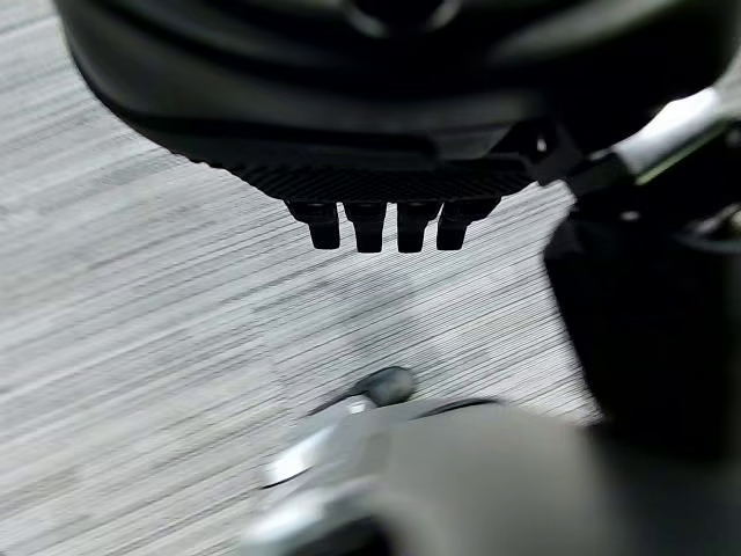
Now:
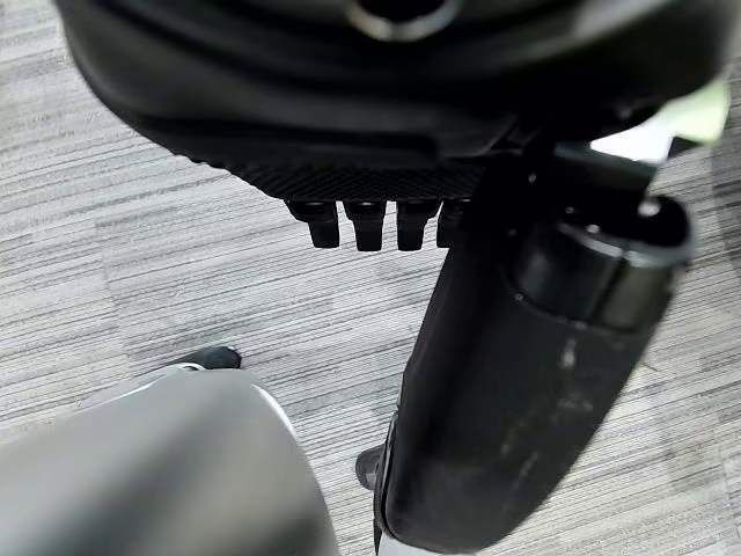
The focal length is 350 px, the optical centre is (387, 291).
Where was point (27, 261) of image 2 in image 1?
[185, 356]
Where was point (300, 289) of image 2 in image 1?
[455, 341]
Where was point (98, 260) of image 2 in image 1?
[262, 343]
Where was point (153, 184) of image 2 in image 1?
[301, 261]
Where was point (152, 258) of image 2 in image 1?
[312, 334]
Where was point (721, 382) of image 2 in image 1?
out of view
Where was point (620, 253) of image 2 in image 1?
moved
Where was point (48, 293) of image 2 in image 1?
[214, 386]
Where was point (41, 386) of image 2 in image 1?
[218, 484]
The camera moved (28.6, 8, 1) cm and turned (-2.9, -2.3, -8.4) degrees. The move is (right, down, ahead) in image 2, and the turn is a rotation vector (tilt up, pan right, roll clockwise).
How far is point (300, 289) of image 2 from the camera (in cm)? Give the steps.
Same point in image 1: (455, 341)
Lens distortion: small
With the camera's turn undone = (455, 341) rotated by (2.9, 2.3, 8.4) degrees = (462, 334)
Shift in x = 462 - 300 = 162 px
Pixels from centre = 462 - 387 = 75 px
Depth = (focal length * move right - pixels from centre * move ahead) / shift = (350 * 28.6 - 75 * 1) / 162 = (10010 - 75) / 162 = 9935 / 162 = 61.3 cm
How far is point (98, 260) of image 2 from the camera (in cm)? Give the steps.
Same point in image 1: (262, 343)
Lens distortion: small
With the camera's turn undone = (262, 343) rotated by (2.9, 2.3, 8.4) degrees = (273, 307)
Shift in x = 273 - 98 = 175 px
Pixels from centre = 273 - 387 = -114 px
Depth = (focal length * move right - pixels from centre * move ahead) / shift = (350 * 28.6 - (-114) * 1) / 175 = (10010 - (-114)) / 175 = 10124 / 175 = 57.9 cm
